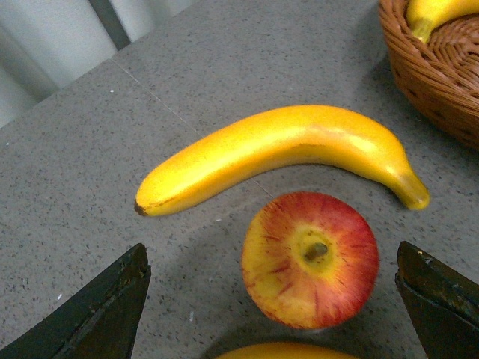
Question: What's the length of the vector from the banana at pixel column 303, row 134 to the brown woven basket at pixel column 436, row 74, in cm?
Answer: 8.4 centimetres.

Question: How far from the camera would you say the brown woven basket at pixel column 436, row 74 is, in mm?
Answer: 174 millimetres.

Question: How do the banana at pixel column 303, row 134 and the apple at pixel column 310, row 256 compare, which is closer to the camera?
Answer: The apple.

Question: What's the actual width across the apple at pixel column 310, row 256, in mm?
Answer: 62 millimetres.

